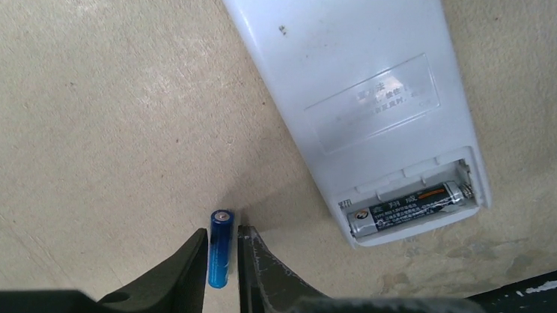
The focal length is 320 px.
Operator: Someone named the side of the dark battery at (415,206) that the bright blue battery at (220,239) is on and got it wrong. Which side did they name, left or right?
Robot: Right
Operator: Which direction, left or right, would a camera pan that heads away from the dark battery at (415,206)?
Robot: Left
